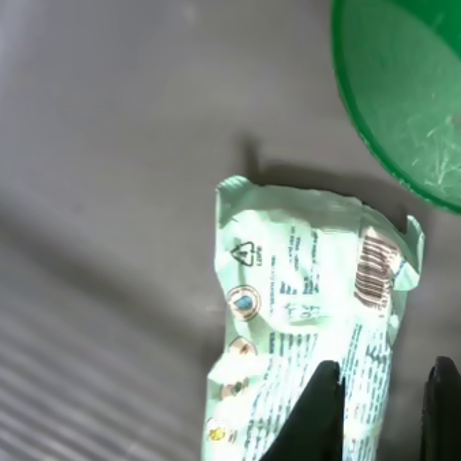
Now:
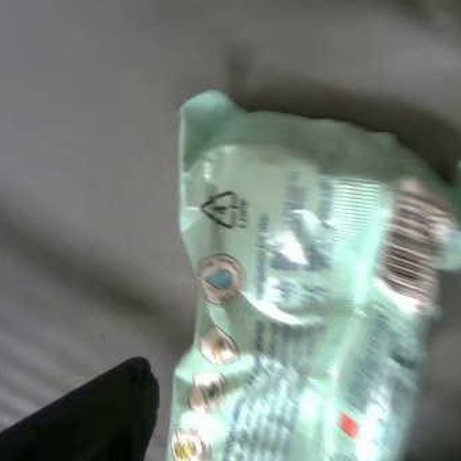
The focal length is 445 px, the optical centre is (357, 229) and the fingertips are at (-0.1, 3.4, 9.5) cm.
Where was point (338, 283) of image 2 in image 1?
[326, 302]
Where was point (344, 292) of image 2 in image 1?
[330, 309]
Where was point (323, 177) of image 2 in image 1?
[314, 229]
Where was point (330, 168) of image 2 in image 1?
[318, 223]
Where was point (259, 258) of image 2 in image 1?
[271, 287]
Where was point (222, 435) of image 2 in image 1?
[245, 422]
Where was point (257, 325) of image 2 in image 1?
[270, 335]
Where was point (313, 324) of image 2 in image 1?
[309, 333]
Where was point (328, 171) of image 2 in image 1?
[316, 225]
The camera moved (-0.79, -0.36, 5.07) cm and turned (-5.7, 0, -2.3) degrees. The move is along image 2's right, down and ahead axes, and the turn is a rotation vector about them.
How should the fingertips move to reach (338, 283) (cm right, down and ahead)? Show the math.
Match in image 1: (326, 302)
Lens distortion: small
With the camera's turn undone = (326, 302) rotated by (5.7, 0, 2.3) degrees = (324, 256)
Disparity in y = 256 − 283 = -27 px
Pixels from centre = 256 − 229 = 27 px
Depth = (focal length × move down − pixels from centre × move ahead) / disparity = (445 × (-0.36) − 27 × 5.07) / (-27) = (-160.2 − 136.89) / (-27) = -297.09 / (-27) = 11.0 cm
Right of the camera = (x − centre x) × depth / focal length = (338 − 357) × 11.0 / 445 = -0.5 cm
Down from the camera = (y − centre y) × depth / focal length = (283 − 229) × 11.0 / 445 = 1.3 cm
From the fingertips = (right, down, depth) − fingertips = (-0.5, 1.3, 11.0) − (-0.1, 3.4, 9.5) = (-0.4, -2.1, 1.5) cm
Between the fingers? no
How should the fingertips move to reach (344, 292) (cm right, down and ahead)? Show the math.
Match in image 1: (330, 309)
Lens distortion: small
With the camera's turn undone = (330, 309) rotated by (5.7, 0, 2.3) degrees = (328, 263)
Disparity in y = 263 − 292 = -29 px
Pixels from centre = 263 − 229 = 34 px
Depth = (focal length × move down − pixels from centre × move ahead) / disparity = (445 × (-0.36) − 34 × 5.07) / (-29) = (-160.2 − 172.38) / (-29) = -332.58 / (-29) = 11.5 cm
Right of the camera = (x − centre x) × depth / focal length = (344 − 357) × 11.5 / 445 = -0.3 cm
Down from the camera = (y − centre y) × depth / focal length = (292 − 229) × 11.5 / 445 = 1.6 cm
From the fingertips = (right, down, depth) − fingertips = (-0.3, 1.6, 11.5) − (-0.1, 3.4, 9.5) = (-0.2, -1.8, 2.0) cm
Between the fingers? no
